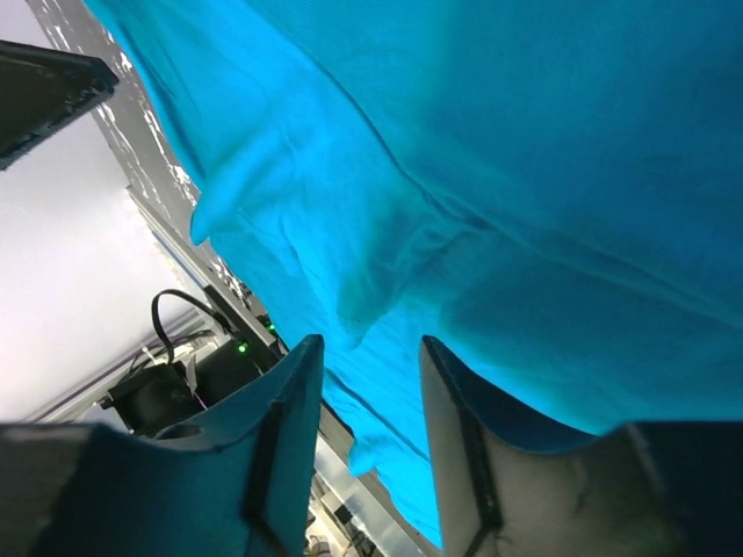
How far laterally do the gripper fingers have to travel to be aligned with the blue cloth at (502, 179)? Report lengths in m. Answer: 0.027m right.
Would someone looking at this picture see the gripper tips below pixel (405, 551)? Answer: No.
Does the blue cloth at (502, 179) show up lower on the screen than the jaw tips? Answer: No.
